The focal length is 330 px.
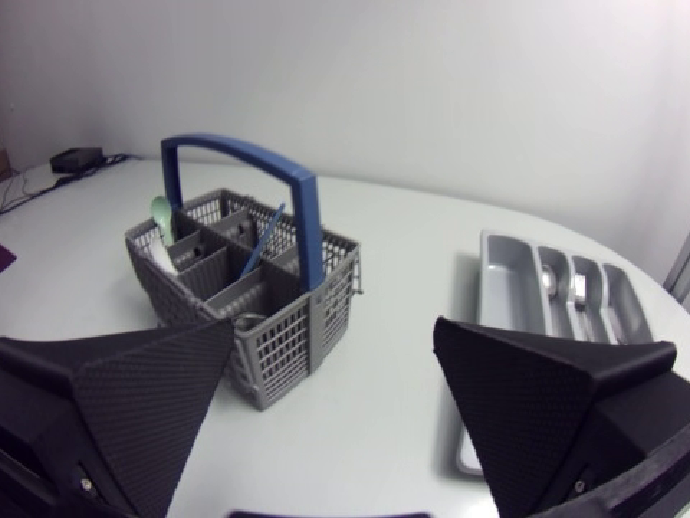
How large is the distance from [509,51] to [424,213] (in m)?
0.396

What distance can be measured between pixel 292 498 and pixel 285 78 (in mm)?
759

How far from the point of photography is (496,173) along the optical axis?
665 millimetres

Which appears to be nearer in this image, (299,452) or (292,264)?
(299,452)

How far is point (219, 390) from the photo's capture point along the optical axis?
295 millimetres

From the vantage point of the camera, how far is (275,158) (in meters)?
0.219

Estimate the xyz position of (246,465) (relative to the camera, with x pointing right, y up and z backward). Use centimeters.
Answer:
(-8.4, -18.0, -23.4)

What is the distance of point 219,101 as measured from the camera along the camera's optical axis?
2.375ft

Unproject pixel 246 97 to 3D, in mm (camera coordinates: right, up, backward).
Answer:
(-240, 393, -703)

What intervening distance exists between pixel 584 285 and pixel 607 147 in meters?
0.385

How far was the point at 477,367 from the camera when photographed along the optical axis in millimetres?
77

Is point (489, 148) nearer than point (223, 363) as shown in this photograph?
No

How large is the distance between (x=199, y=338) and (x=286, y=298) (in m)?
0.212

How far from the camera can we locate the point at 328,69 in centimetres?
62.6

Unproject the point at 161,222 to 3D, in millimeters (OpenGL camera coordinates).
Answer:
(-212, 40, -335)

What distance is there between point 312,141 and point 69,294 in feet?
1.989

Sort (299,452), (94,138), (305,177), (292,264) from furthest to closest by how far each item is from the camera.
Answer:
(94,138) > (292,264) > (299,452) > (305,177)

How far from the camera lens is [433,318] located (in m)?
0.397

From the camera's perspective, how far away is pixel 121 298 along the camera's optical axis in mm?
382

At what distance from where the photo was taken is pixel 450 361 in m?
0.092

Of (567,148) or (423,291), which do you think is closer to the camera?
(423,291)

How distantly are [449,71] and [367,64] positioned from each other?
0.569 ft

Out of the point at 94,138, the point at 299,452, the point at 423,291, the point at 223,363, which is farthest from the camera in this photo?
the point at 94,138
